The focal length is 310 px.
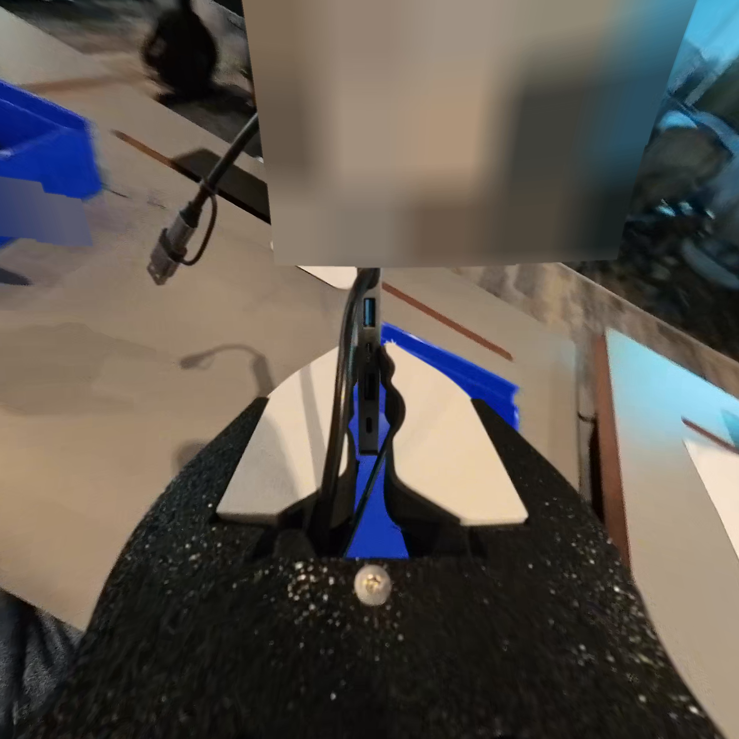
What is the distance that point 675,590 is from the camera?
14.94 inches

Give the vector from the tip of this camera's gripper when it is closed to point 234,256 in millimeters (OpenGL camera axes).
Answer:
(-234, 187, -394)

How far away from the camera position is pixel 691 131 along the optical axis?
2.285 metres

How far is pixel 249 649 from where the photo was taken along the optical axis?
43 millimetres

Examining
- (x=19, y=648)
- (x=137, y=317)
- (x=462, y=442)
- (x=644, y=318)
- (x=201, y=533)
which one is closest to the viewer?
(x=201, y=533)

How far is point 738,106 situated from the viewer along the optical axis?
2431 millimetres

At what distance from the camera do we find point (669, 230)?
8.408 feet

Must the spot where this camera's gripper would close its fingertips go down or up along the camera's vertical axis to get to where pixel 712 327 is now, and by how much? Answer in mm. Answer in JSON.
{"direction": "up", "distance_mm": 347}

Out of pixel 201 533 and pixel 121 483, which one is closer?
pixel 201 533

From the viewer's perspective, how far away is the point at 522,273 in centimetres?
224.4

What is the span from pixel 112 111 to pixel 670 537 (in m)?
1.231

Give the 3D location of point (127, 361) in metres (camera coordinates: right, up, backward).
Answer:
(-0.304, 0.010, -0.389)

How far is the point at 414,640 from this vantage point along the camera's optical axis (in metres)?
0.044

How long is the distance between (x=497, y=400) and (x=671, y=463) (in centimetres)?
32.2

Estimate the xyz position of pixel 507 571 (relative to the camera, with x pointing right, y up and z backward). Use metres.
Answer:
(0.023, -0.034, -0.052)

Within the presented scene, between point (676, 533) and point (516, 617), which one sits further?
point (676, 533)

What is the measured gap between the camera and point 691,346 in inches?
96.82

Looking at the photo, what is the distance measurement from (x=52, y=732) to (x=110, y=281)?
1.782 feet

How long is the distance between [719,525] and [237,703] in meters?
0.706

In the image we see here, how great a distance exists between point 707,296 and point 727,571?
10.461 feet

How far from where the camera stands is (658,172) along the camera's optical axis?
2.311 metres

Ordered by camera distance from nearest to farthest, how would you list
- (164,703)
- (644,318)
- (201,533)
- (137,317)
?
(164,703) < (201,533) < (137,317) < (644,318)

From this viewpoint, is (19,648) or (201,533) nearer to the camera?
(201,533)

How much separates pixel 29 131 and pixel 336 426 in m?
0.749

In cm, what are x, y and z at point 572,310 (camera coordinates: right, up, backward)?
(143.2, 41.6, -218.3)

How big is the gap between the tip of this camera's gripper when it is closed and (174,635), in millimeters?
114

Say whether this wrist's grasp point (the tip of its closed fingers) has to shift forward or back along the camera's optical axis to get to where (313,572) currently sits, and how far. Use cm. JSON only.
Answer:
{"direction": "back", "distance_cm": 9.3}
